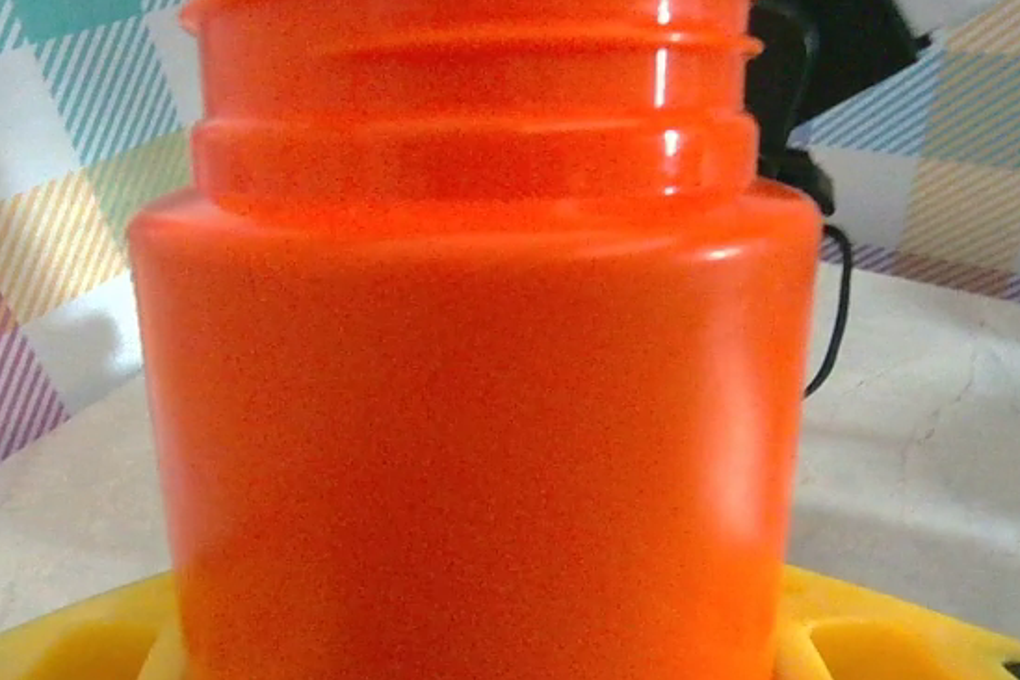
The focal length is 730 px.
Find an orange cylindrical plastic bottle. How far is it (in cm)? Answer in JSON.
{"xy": [476, 285], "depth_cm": 4.5}
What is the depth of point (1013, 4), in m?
0.53
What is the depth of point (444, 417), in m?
0.05
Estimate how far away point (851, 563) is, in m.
0.38
